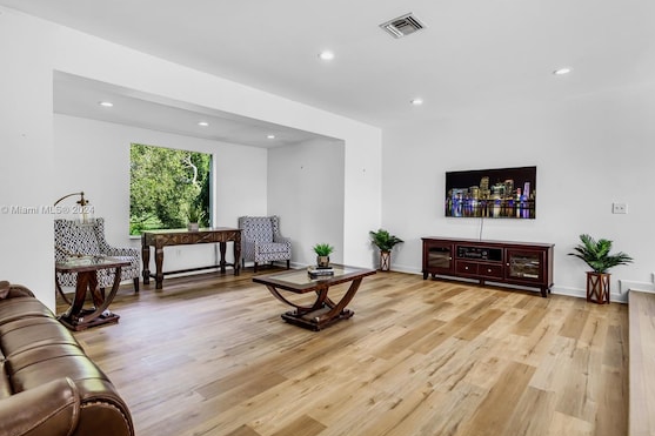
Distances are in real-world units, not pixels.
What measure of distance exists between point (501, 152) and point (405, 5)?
337cm

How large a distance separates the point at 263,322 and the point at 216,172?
152 inches

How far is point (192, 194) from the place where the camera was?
20.7 feet

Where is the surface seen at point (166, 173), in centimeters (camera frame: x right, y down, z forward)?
(-271, -75, 597)

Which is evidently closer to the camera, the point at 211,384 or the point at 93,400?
the point at 93,400

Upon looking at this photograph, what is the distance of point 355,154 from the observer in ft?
19.5

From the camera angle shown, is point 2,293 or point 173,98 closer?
point 2,293

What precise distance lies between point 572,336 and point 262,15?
3679mm

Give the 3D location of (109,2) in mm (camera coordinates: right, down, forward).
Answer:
(-1535, -1518, 2471)

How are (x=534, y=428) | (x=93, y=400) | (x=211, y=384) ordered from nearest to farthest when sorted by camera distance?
(x=93, y=400) < (x=534, y=428) < (x=211, y=384)

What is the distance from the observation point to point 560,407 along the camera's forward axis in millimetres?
2083

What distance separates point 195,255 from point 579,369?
18.0ft

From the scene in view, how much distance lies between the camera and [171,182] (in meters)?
6.03

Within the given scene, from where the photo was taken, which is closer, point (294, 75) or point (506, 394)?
point (506, 394)

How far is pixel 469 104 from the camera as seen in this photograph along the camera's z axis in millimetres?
4878

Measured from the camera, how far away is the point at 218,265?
6.51 metres

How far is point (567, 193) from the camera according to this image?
470 cm

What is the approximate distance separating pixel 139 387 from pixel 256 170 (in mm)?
5315

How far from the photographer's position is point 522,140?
197 inches

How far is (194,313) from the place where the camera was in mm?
3760

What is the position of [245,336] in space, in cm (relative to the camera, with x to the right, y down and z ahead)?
(-71, 101, 309)

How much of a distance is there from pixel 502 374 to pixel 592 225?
3.12m

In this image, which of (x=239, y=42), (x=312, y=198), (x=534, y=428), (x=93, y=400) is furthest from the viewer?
(x=312, y=198)
